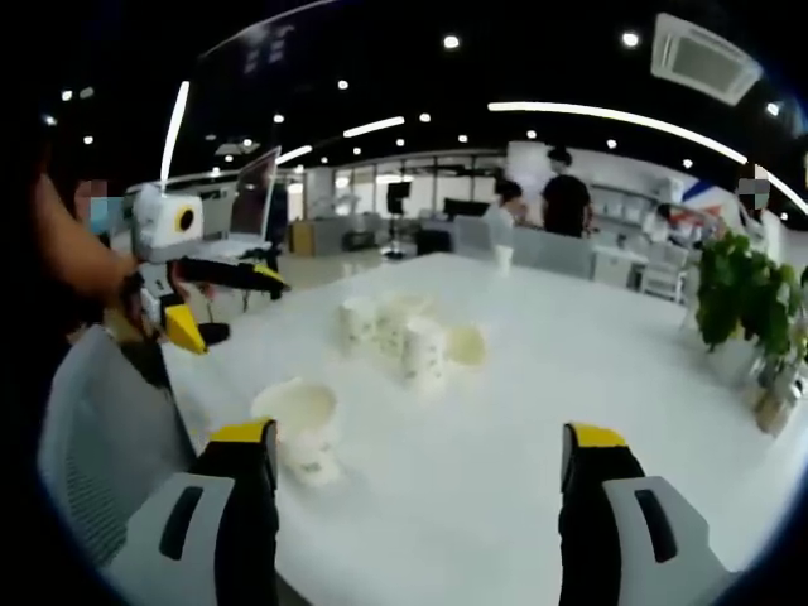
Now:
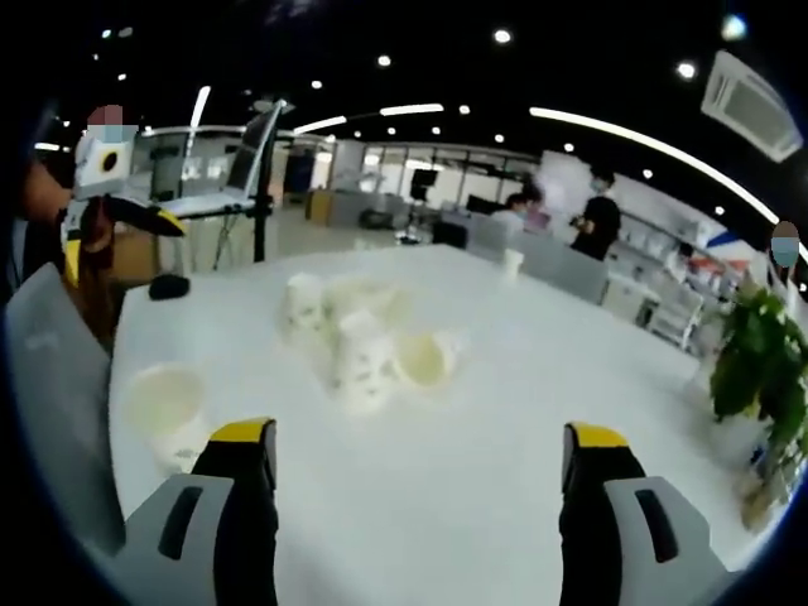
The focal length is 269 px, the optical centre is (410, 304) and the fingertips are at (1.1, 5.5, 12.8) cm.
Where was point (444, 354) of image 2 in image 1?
[482, 337]
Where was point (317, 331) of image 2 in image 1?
[375, 341]
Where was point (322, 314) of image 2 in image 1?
[376, 327]
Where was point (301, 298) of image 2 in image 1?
[359, 317]
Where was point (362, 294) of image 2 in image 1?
[406, 305]
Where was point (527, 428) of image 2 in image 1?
[558, 388]
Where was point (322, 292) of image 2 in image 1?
[376, 308]
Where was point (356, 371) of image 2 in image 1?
[427, 361]
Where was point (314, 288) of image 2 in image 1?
[369, 306]
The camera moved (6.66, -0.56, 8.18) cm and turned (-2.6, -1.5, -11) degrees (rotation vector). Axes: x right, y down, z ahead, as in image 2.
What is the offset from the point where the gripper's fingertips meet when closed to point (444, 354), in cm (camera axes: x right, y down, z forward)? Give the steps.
In image 1: (482, 337)
Lens distortion: small
Corrected for the turn = (482, 337) rotated by (2.6, 1.5, 11) degrees = (483, 339)
Disparity in x = 483 − 444 = 39 px
Pixels from centre = 483 − 410 = 73 px
Depth = (focal length × move right − pixels from centre × move ahead) / disparity = (269 × 6.66 − 73 × 8.18) / 39 = (1791.54 − 597.14) / 39 = 1194.4 / 39 = 30.6 cm
Right of the camera = (x − centre x) × depth / focal length = (444 − 410) × 30.6 / 269 = 3.9 cm
Down from the camera = (y − centre y) × depth / focal length = (354 − 304) × 30.6 / 269 = 5.7 cm
Offset = (right, down, depth) − fingertips = (3.9, 5.7, 30.6) − (1.1, 5.5, 12.8) = (2.8, 0.2, 17.8) cm
Would closing now pinch that exact spot? no
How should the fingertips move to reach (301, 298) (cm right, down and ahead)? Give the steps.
In image 1: (359, 317)
Lens distortion: too large to triangulate
Depth ≈ 30.3 cm
Right of the camera ≈ -13.1 cm
Down from the camera ≈ -0.7 cm
Offset = (right, down, depth) − fingertips = (-13.1, -0.7, 30.3) − (1.1, 5.5, 12.8) = (-14.2, -6.2, 17.5) cm
Would closing now pinch that exact spot? no
